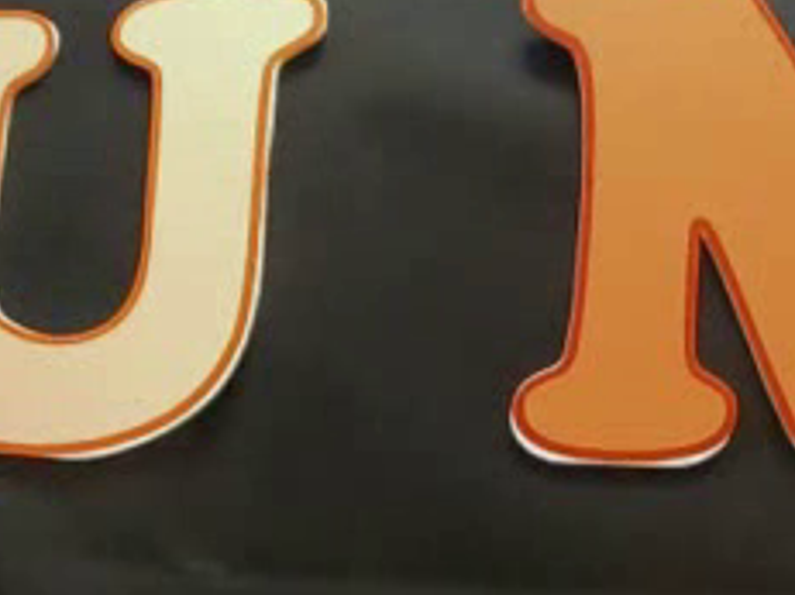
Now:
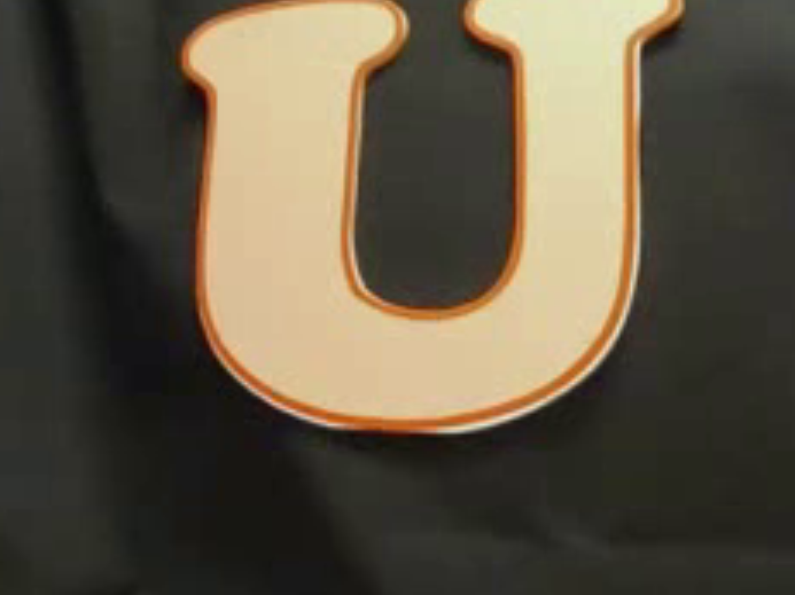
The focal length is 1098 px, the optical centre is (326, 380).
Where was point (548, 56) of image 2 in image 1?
[187, 77]
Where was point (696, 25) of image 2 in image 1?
[342, 45]
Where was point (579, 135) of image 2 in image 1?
[210, 159]
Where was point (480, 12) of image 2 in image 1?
[126, 30]
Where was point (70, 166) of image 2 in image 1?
out of view
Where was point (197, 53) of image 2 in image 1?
out of view
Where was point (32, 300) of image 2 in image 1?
out of view
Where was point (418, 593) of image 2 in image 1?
out of view
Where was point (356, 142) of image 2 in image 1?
out of view
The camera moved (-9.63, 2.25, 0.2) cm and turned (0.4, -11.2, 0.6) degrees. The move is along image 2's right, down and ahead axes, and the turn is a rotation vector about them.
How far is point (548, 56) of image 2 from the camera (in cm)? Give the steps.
Same point in image 1: (187, 77)
Lens distortion: too large to triangulate
Depth by eye ≈ 64.3 cm
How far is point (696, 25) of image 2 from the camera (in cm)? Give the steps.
Same point in image 1: (342, 45)
Lens distortion: too large to triangulate
Depth by eye ≈ 60.7 cm
